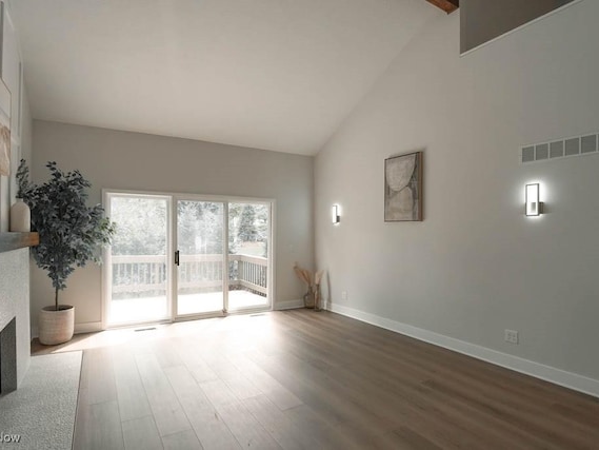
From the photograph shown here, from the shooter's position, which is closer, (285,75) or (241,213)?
(285,75)

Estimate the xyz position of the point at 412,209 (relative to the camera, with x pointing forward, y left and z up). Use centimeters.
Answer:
(490, -151, 21)

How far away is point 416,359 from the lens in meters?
4.03

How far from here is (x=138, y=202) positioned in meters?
5.57

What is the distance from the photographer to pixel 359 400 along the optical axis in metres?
3.05

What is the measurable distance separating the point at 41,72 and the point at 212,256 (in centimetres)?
331

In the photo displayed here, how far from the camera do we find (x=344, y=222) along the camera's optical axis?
6259 mm

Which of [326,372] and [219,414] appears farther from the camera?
[326,372]

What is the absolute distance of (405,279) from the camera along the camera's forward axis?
5.03m

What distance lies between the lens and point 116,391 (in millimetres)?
3239

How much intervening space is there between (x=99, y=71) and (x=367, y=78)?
362cm

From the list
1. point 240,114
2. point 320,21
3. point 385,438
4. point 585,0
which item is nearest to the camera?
point 385,438

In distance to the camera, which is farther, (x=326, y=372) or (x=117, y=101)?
(x=117, y=101)

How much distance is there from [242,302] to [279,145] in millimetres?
2852

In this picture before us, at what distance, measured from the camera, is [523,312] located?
12.1 ft

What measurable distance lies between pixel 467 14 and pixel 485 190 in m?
2.14

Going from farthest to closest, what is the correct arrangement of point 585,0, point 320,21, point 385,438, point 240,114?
point 240,114, point 320,21, point 585,0, point 385,438

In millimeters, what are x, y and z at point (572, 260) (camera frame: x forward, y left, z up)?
(3354, -2495, -328)

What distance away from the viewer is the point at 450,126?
4453 mm

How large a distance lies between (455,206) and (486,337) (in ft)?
4.99

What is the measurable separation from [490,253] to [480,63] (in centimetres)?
212

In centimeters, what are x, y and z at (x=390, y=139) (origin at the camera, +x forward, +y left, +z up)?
(532, -132, 124)

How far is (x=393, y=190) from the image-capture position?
519 cm
